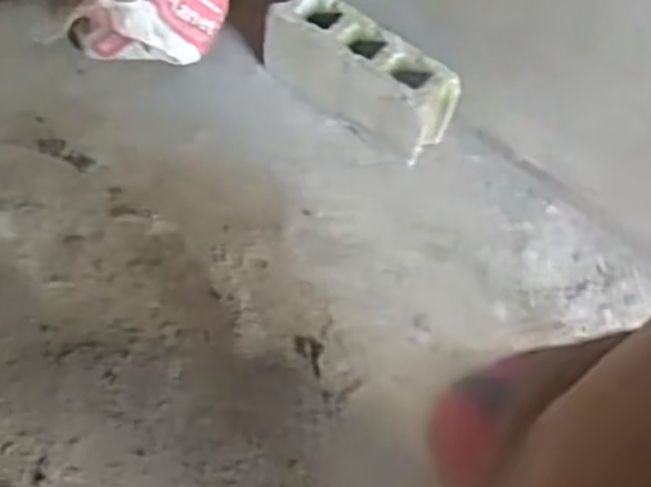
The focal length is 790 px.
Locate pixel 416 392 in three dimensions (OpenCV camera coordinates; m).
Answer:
(0.150, 0.249, 1.382)

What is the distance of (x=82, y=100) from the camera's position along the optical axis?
157.7 centimetres

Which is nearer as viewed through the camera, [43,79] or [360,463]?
[360,463]

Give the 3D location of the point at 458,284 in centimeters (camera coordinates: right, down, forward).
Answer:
(24.4, 7.4, 151.0)

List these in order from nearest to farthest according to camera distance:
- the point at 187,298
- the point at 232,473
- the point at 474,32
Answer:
the point at 232,473, the point at 187,298, the point at 474,32

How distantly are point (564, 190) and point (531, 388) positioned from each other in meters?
0.981

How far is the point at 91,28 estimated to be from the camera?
5.101 feet

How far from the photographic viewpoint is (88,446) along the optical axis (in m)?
1.276

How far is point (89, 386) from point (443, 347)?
0.615 metres

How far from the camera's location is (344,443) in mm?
1332

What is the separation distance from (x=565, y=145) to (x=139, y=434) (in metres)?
0.907

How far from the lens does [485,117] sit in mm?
1631

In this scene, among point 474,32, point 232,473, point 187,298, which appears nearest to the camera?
point 232,473

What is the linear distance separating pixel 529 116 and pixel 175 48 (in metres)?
0.694

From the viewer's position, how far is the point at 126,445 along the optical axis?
4.221 feet

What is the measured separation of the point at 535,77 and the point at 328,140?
42.3 cm

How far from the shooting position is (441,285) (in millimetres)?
1505

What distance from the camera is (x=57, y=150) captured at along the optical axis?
1.540 meters

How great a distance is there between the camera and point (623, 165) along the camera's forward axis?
4.703 feet

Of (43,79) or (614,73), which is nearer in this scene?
(614,73)

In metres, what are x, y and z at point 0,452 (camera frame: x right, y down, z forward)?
(-0.519, 0.335, 1.253)

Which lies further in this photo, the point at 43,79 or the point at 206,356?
the point at 43,79

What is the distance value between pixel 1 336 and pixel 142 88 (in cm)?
57.5
